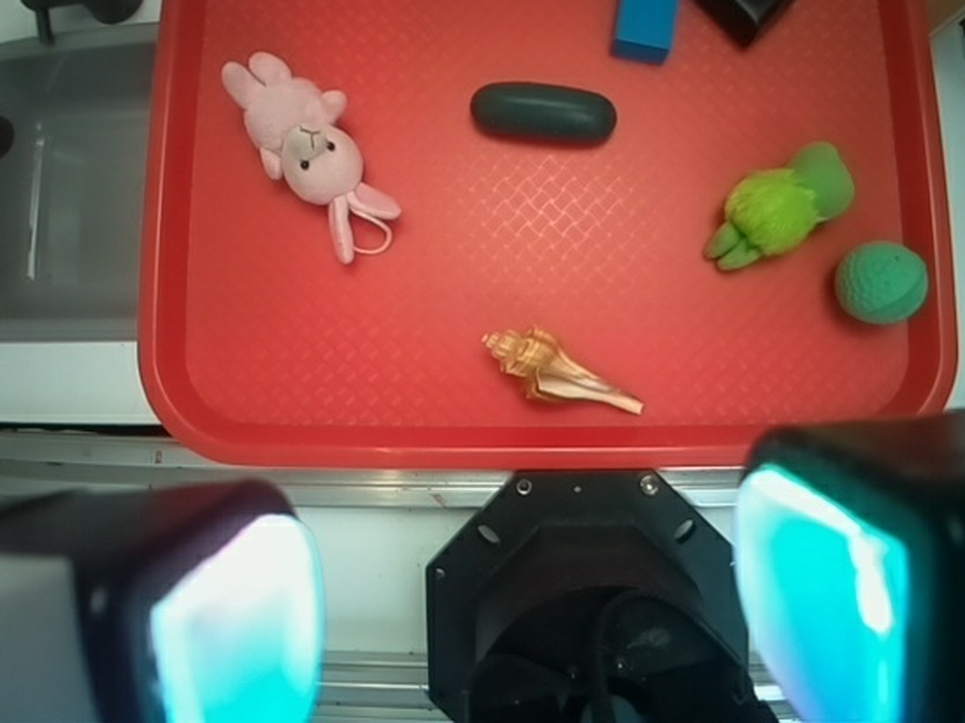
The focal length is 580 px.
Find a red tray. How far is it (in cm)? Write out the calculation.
Location: (195, 336)
Opposite edges: (148, 178), (943, 178)
Apparent size = 943 - 148 = 795 px
Real size ≈ 40.3 cm
Distance from the camera = focal length × real size / apparent size = 580 × 40.3 / 795 = 29.4 cm
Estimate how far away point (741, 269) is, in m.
0.292
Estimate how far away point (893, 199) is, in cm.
29.6
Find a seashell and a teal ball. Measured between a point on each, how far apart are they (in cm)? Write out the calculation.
Seashell: pixel (560, 369), depth ≈ 27.0 cm
Teal ball: pixel (879, 283), depth ≈ 26.3 cm
Difference across the image ≈ 15.4 cm
Depth difference = 27.0 - 26.3 = 0.7 cm
Distance = √(difference across the image² + depth difference²) = √(15.4² + 0.7²) = 15.4 cm
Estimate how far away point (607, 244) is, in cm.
29.2
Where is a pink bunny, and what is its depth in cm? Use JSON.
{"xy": [309, 150], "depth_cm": 25.7}
